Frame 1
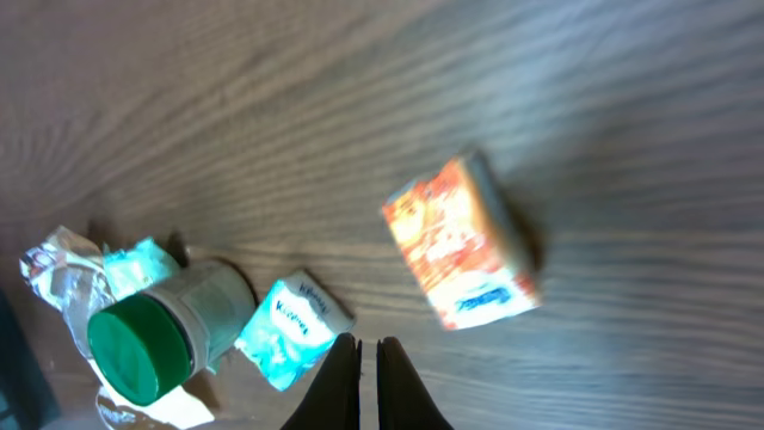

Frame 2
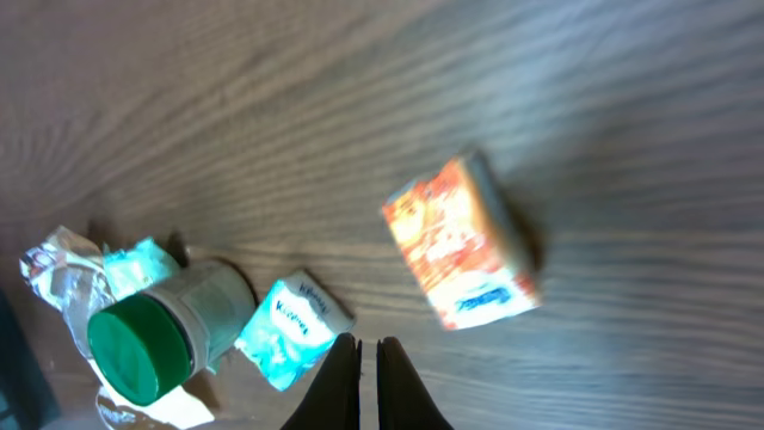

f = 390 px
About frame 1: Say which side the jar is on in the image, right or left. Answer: Left.
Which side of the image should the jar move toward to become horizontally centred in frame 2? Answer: Right.
